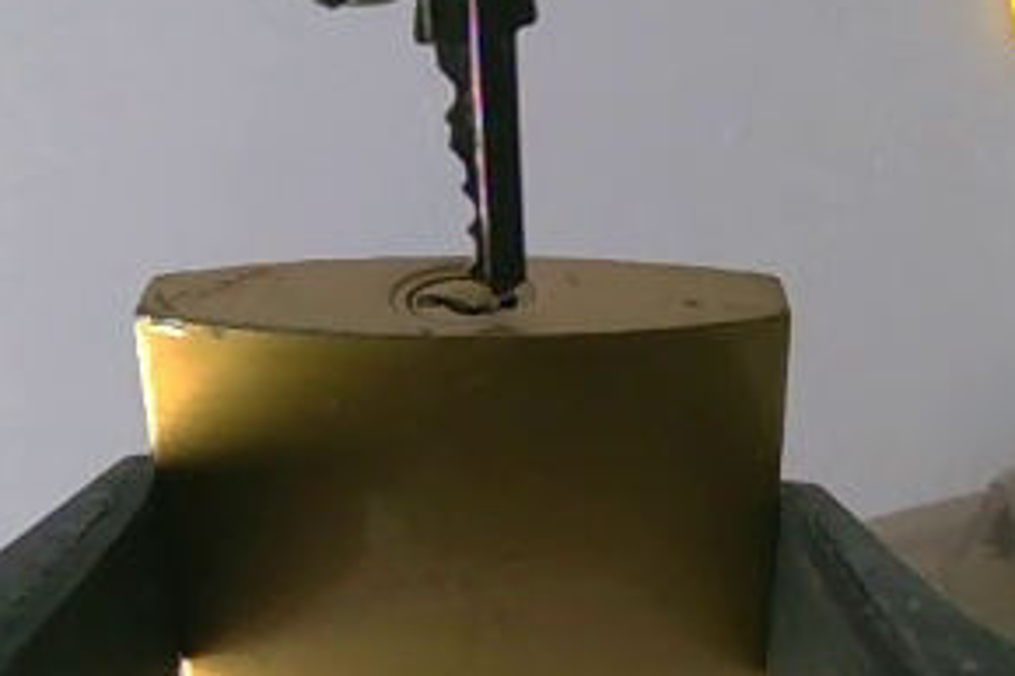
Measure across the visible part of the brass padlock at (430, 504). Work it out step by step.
True span ≈ 5.5 cm
Edge pixels: (159, 504), (775, 504)
Span in the image = 775 - 159 = 616 px
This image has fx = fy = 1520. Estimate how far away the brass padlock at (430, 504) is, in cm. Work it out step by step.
Depth = focal length * true span / span in the image = 1520 * 5.5 / 616 = 13.6 cm
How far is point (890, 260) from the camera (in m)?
0.72
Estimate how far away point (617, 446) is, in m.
0.13
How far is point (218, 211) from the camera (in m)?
0.68
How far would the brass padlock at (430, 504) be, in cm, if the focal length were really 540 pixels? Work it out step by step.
Depth = focal length * true span / span in the image = 540 * 5.5 / 616 = 4.8 cm
